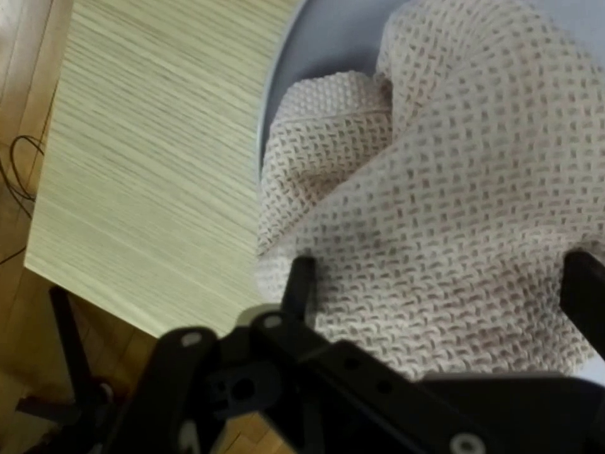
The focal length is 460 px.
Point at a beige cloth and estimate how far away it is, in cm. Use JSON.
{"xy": [462, 166], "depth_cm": 14.0}
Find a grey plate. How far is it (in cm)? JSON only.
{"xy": [333, 36], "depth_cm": 18.8}
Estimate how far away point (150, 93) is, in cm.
22.1
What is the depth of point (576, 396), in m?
0.09
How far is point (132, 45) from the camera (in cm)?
21.4
